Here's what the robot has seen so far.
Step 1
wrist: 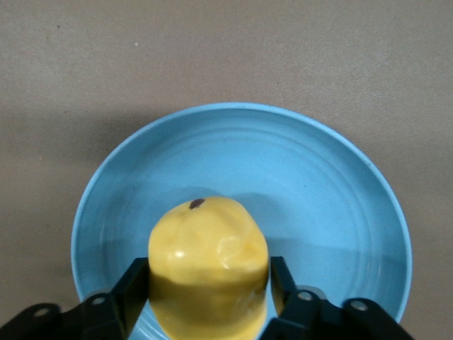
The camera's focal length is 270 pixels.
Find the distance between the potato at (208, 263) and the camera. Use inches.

4.9

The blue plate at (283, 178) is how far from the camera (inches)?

6.4

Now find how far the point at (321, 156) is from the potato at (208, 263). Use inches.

3.3

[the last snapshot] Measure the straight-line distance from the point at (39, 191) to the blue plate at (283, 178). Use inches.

6.4

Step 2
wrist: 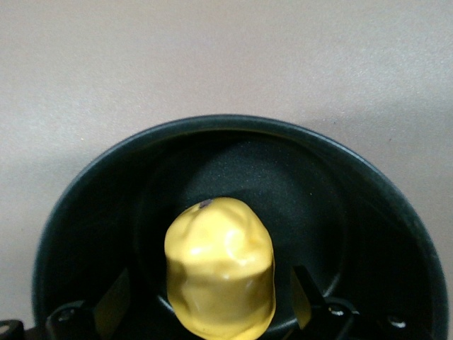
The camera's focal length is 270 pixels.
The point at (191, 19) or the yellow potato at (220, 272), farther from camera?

point at (191, 19)

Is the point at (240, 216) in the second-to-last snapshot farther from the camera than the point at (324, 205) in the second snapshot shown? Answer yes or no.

no

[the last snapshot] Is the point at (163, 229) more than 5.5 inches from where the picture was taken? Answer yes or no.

yes

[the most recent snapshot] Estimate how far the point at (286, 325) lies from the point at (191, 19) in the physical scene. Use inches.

8.7

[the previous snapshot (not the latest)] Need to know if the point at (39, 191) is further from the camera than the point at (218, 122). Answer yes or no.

yes

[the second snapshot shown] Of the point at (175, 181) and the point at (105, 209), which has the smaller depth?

point at (105, 209)

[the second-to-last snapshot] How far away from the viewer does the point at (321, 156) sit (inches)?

6.0

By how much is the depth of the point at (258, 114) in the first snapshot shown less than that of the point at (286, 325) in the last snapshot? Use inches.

2.0

